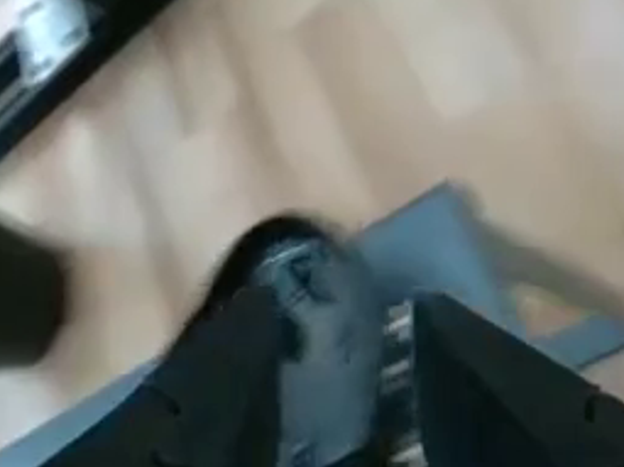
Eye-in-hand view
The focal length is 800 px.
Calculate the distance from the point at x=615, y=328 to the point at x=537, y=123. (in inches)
It comes to 3.6 in.

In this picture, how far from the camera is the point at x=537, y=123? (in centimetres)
It's 33.1 cm away.

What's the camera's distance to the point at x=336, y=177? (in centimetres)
Around 38.2 cm.

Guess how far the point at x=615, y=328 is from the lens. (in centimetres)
Depth: 29.1 cm.

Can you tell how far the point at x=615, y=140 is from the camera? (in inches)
Approximately 12.2 in.

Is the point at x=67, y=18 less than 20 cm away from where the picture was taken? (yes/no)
no

